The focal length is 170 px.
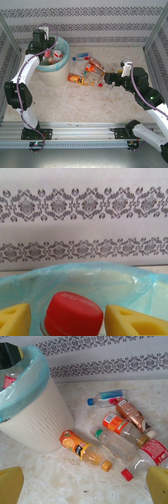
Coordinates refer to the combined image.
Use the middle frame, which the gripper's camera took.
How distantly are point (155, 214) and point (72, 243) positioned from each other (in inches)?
7.51

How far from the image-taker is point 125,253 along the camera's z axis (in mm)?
457

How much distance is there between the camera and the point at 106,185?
0.970ft

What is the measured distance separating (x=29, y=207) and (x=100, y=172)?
0.139m

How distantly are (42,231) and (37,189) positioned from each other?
0.320ft

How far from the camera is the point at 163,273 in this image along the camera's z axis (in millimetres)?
488

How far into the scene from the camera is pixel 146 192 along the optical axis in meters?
0.321

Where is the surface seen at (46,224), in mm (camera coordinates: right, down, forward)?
(-78, -57, 341)

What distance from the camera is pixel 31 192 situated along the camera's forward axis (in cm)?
27.9

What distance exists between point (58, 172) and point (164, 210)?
9.33 inches

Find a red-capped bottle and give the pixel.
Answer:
(73, 315)

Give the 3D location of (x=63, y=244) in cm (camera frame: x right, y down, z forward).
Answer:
(-5.0, -1.8, 39.5)

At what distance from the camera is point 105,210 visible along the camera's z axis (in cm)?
33.7

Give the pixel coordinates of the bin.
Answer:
(136, 284)

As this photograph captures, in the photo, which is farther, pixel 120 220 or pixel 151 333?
pixel 120 220

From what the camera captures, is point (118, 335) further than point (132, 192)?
No

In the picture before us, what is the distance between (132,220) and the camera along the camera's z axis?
37.1 centimetres

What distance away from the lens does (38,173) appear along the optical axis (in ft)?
0.840

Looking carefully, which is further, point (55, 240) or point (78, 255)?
point (78, 255)
